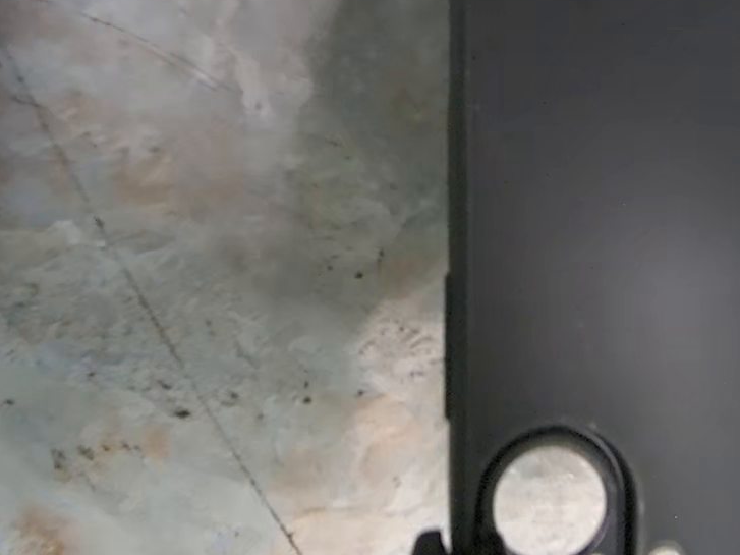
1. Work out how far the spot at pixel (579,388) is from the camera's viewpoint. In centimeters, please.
9.8
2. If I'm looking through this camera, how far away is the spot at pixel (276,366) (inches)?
5.6
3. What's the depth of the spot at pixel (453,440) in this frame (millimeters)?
95
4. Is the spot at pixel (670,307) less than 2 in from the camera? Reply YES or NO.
NO.
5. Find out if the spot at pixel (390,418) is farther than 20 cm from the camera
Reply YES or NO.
NO.
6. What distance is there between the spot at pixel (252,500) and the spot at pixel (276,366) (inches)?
1.2
